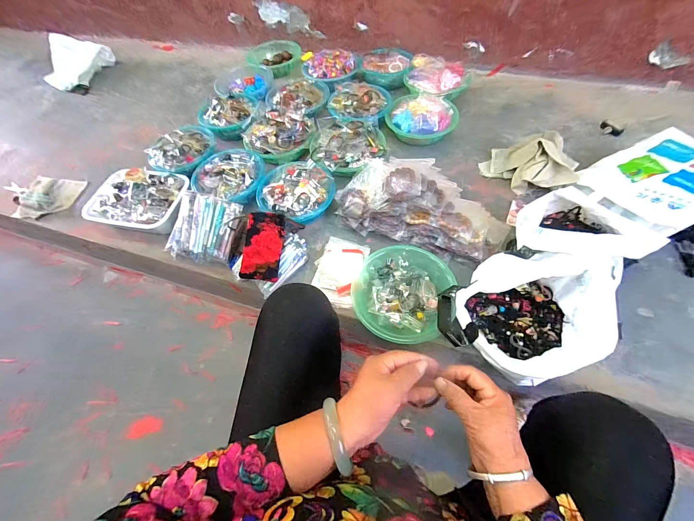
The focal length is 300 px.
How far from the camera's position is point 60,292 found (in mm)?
1048

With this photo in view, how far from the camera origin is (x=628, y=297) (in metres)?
0.700

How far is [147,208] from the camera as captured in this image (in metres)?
0.872

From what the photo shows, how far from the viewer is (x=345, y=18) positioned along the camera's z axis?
4.180ft

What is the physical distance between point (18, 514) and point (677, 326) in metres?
1.690

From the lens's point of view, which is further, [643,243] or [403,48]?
[403,48]

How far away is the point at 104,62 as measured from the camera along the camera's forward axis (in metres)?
1.461

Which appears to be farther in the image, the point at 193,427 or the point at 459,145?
the point at 459,145

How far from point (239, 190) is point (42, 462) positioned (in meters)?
0.931

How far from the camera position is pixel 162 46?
1600mm

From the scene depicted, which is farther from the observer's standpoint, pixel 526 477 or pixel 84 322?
pixel 84 322

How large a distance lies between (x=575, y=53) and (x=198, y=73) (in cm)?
160.1

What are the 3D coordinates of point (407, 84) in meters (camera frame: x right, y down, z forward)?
(0.224, -0.648, 1.095)

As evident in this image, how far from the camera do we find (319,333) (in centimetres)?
48.5

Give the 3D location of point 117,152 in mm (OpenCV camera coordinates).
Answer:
(-870, -408, 1124)

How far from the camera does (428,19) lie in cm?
120.3

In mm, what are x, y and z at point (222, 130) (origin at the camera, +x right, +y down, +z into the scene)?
(-447, -466, 1066)

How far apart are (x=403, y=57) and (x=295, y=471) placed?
139.4 cm

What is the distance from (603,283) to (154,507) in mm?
698

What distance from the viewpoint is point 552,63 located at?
1.176 m

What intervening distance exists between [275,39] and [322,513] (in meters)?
1.764

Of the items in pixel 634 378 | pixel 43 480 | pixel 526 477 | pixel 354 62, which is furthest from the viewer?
pixel 354 62

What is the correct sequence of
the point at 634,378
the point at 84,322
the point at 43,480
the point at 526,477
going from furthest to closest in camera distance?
the point at 84,322, the point at 43,480, the point at 634,378, the point at 526,477
